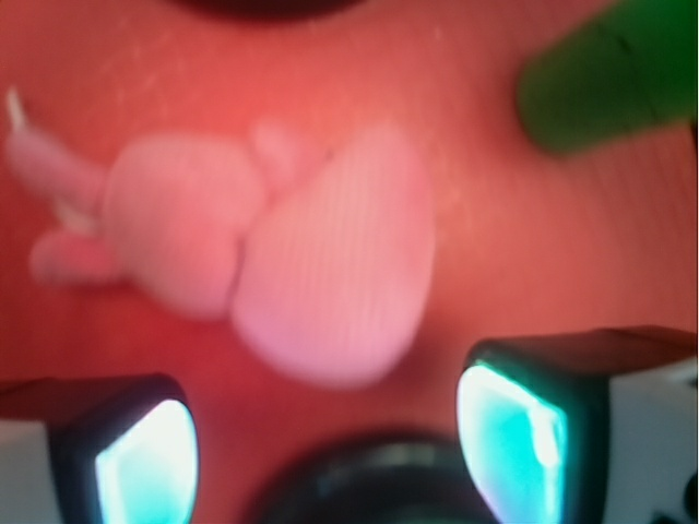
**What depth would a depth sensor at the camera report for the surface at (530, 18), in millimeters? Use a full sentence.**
The depth of the surface at (530, 18) is 111 mm.

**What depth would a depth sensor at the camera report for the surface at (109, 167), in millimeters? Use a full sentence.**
The depth of the surface at (109, 167) is 103 mm.

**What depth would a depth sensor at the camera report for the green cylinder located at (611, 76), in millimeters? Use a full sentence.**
The depth of the green cylinder located at (611, 76) is 79 mm.

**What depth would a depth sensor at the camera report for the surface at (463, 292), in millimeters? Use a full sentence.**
The depth of the surface at (463, 292) is 114 mm.

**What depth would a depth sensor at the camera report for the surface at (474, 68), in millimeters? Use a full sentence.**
The depth of the surface at (474, 68) is 111 mm.

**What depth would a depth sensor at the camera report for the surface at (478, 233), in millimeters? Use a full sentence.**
The depth of the surface at (478, 233) is 114 mm.

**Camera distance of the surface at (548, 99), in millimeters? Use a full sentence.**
Along the camera's viewing axis, the surface at (548, 99) is 100 mm out.

